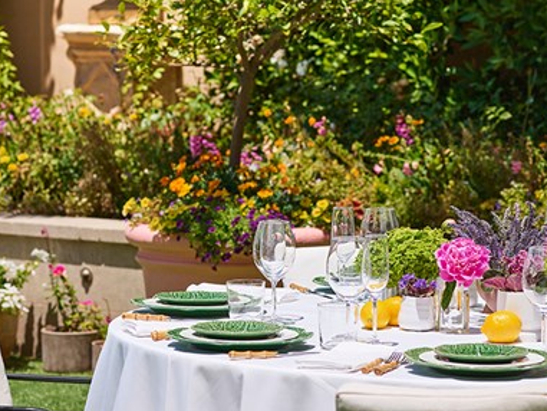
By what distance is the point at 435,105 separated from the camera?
9329 millimetres

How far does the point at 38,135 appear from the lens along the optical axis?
9901mm

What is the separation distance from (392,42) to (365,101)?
56 centimetres

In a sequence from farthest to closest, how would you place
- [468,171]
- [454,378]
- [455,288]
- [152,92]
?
[152,92], [468,171], [455,288], [454,378]

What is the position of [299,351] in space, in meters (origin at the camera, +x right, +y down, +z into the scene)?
(0.07, 0.39, 4.12)

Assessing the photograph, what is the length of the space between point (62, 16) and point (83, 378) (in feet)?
24.2

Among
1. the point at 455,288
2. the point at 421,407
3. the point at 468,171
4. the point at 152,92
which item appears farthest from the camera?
the point at 152,92

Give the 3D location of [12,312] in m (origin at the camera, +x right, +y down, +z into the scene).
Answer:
(-1.46, 0.60, 8.52)

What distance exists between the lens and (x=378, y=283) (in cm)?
412

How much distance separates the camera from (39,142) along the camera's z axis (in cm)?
983

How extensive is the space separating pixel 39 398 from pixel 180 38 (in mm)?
2003

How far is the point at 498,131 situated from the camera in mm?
9180

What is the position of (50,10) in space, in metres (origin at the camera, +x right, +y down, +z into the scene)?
(-1.76, -1.54, 12.12)

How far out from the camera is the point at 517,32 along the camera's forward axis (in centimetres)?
945

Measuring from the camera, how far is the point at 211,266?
7715 mm

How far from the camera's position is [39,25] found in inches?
479

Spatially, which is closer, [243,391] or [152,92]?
[243,391]

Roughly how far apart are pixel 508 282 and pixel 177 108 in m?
5.91

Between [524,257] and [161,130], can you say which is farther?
[161,130]

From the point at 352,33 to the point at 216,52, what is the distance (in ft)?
2.40

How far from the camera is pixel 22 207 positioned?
9.40 meters

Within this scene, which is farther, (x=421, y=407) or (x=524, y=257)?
(x=524, y=257)

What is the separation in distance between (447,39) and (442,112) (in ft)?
1.65
